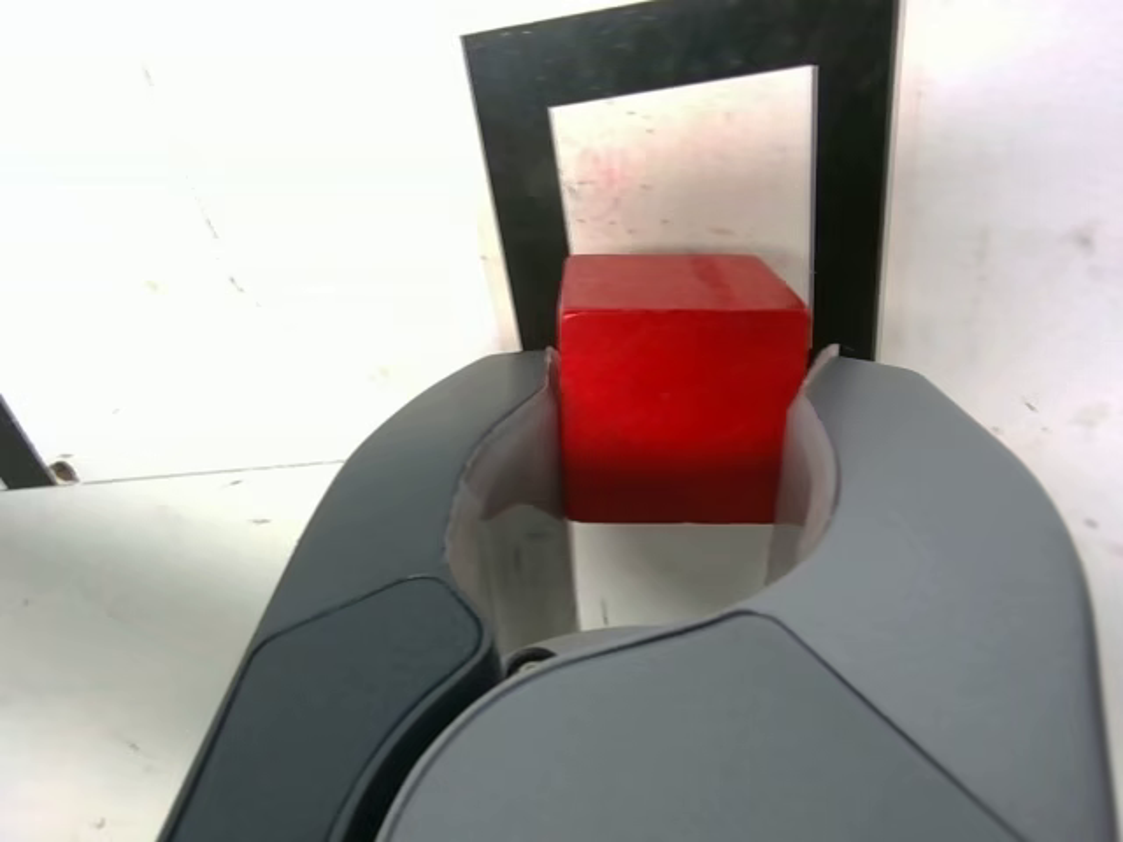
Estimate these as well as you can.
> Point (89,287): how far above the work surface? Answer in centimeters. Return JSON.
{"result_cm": 0.0}
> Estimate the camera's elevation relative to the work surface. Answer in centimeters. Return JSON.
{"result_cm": 17.9}
